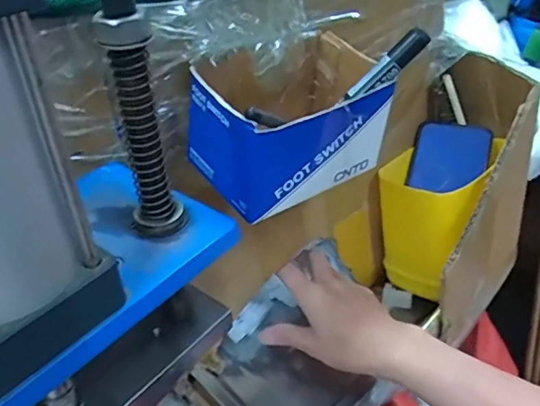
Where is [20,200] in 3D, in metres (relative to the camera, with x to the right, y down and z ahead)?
(-0.098, -0.001, 0.200)

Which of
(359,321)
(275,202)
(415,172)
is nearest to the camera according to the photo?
(275,202)

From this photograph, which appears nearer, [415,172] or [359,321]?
[359,321]

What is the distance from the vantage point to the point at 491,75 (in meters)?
0.542

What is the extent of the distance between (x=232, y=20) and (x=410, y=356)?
0.282 m

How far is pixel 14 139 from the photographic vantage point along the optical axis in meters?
0.187

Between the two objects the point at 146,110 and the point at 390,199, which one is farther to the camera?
the point at 390,199

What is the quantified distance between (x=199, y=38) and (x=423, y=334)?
283 millimetres

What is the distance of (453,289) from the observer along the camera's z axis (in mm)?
452

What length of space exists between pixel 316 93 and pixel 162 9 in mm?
141

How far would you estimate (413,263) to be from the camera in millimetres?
512

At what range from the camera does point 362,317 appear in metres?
0.426

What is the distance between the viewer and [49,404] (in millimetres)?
283

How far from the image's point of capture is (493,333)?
938mm

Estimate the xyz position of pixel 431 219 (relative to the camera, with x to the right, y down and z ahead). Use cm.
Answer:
(15.3, 1.6, 48.1)

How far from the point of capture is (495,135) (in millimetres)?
554

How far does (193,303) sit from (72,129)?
0.480 ft

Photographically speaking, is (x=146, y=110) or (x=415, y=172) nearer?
(x=146, y=110)

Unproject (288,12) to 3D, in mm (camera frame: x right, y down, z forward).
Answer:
(13, -139, 371)

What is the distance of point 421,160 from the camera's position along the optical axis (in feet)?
1.834

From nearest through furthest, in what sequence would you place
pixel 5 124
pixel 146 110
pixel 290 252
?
pixel 5 124 → pixel 146 110 → pixel 290 252

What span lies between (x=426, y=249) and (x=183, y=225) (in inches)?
11.18

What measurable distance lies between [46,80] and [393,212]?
331 mm
